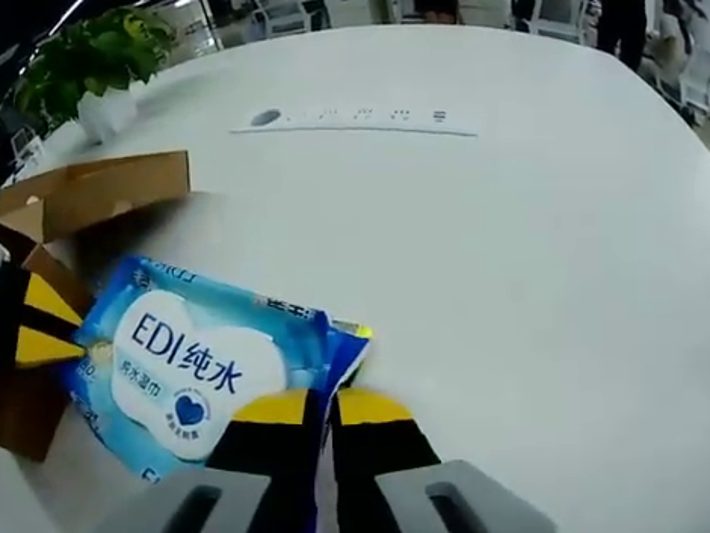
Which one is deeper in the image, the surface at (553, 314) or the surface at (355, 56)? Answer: surface at (355, 56)
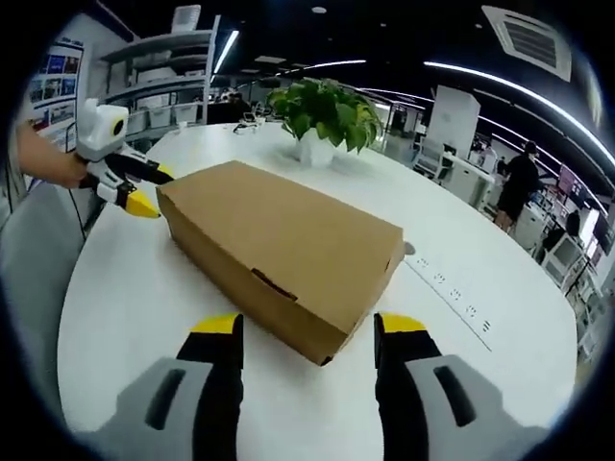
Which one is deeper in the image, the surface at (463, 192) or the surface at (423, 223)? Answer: surface at (463, 192)
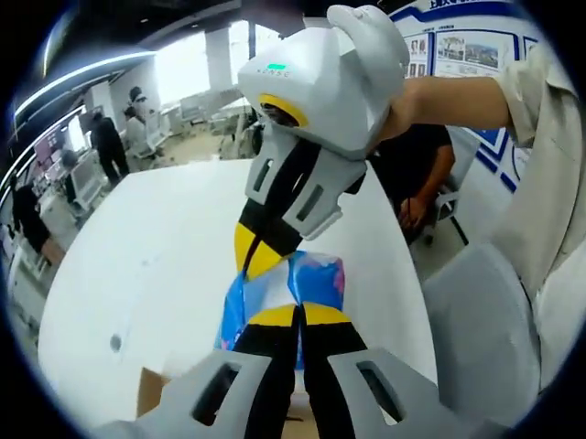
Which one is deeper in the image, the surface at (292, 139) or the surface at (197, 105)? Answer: surface at (197, 105)
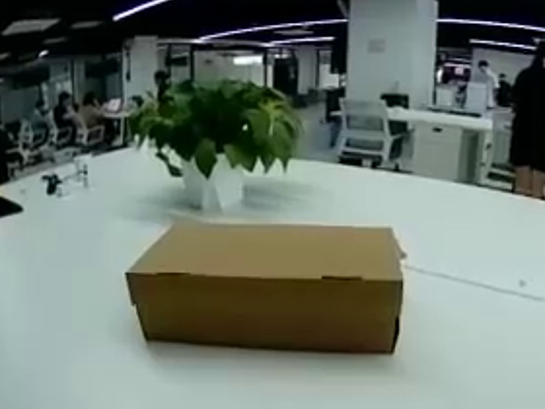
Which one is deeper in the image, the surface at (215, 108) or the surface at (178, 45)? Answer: surface at (178, 45)
